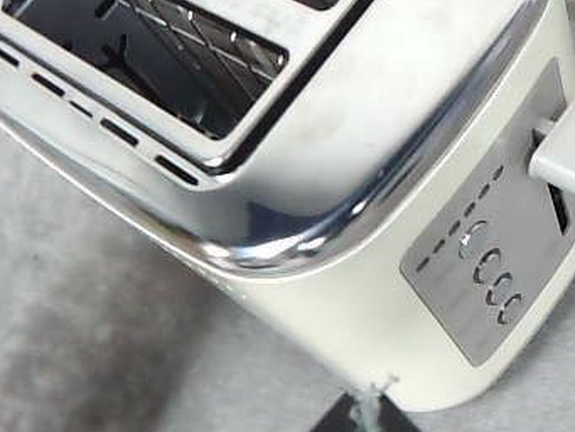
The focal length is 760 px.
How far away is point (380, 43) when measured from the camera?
0.735 feet

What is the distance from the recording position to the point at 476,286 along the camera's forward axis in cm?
26.3

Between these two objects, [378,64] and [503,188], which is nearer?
[378,64]

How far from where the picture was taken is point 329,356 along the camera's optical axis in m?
0.270

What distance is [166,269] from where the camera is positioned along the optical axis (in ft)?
1.524

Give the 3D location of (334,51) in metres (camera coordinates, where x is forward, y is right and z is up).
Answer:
(0.229, 0.014, 0.049)

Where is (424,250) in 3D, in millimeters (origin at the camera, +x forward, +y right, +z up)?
(228, 41, -10)

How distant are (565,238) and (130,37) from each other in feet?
0.689

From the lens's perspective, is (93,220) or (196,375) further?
(93,220)

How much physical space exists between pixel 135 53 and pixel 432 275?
192mm

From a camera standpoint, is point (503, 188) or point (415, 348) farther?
point (415, 348)

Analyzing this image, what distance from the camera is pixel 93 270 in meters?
0.489

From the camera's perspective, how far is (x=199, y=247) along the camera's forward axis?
222 millimetres

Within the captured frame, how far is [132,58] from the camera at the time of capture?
363mm

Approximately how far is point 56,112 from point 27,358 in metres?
0.251

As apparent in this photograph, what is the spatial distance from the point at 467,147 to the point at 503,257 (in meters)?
0.066

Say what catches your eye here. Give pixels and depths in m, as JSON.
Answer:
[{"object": "toaster", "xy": [282, 95], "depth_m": 0.231}]

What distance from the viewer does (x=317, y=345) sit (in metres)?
0.259
